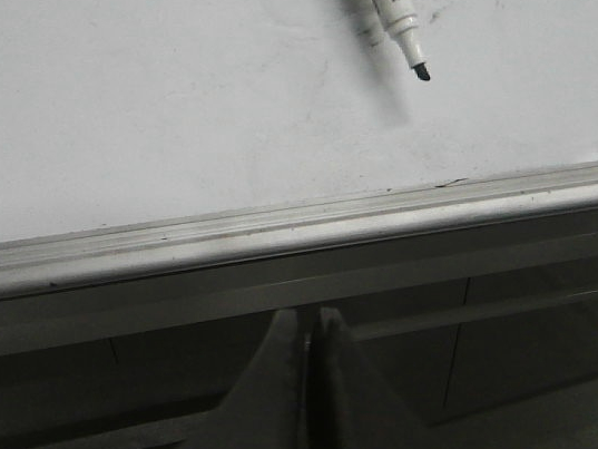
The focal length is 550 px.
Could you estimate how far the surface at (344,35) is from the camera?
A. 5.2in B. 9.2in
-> B
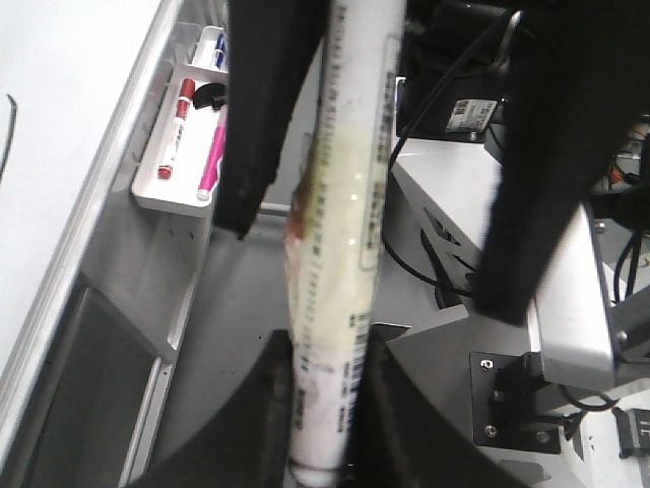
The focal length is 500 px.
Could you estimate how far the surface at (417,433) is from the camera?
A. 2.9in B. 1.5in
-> A
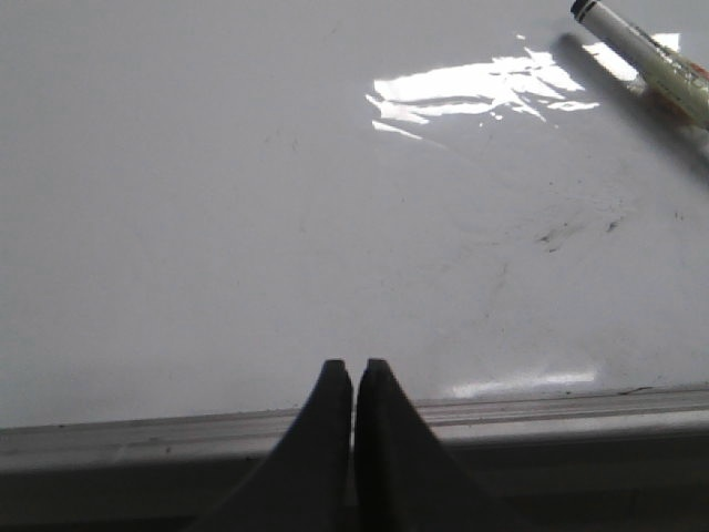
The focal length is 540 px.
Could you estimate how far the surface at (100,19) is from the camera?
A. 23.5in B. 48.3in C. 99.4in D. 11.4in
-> D
